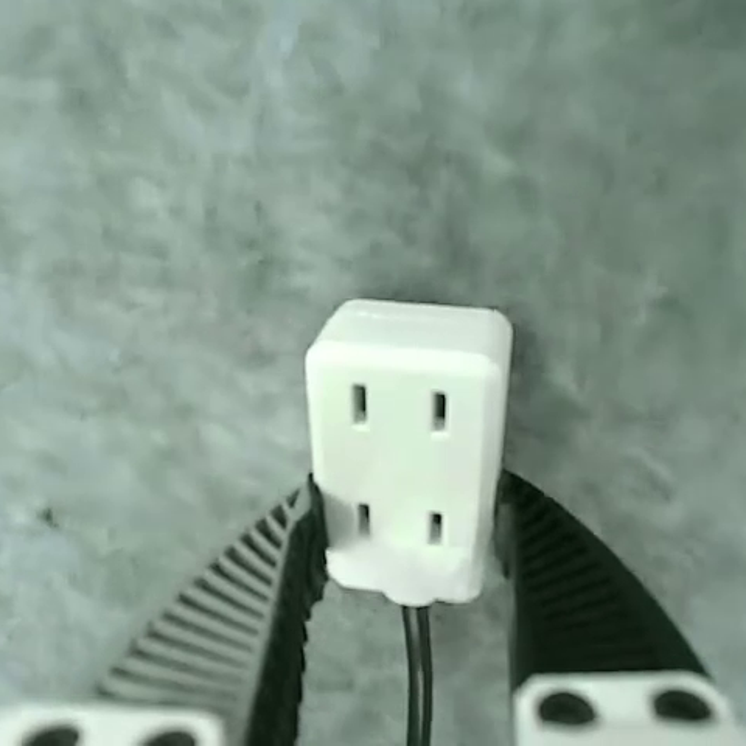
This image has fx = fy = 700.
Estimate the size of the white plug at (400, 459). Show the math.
True size ≈ 5.2 cm
Opposite edges: (391, 599), (412, 303)
Apparent size = √((412 − 391)² + (599 − 303)²) = 297 px
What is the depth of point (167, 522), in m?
0.134
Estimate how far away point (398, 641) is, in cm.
14.9
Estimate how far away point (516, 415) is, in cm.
12.5
